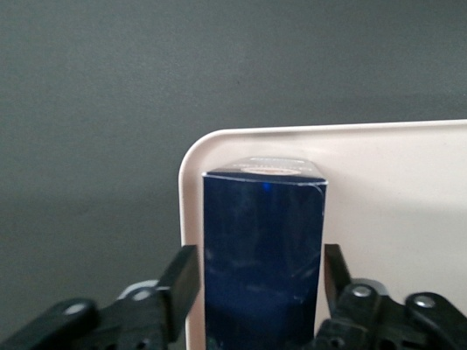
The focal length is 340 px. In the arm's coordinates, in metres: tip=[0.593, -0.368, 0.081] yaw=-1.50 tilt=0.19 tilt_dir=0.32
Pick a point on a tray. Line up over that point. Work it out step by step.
Tray: pixel (443, 207)
Spot straight below the gripper: (257, 253)
Offset right in the image: about 0.115 m
Offset up in the image: about 0.011 m
Image right, in the arm's axes = (cos(yaw), sin(yaw)) = (cos(-1.50), sin(-1.50)) = (0.071, -0.997)
Image up, in the arm's axes = (-sin(yaw), cos(yaw)) = (0.997, 0.071)
Move = offset right * image right + offset up * image up = 0.115 * (0.071, -0.997) + 0.011 * (0.997, 0.071) = (0.019, -0.114) m
Target = tip + move = (0.593, -0.368) + (0.019, -0.114) = (0.612, -0.482) m
Length of the move = sqrt(0.019^2 + (-0.114)^2) = 0.116 m
Lined up to begin with (within 0.02 m)? 0.116 >= 0.02, so no
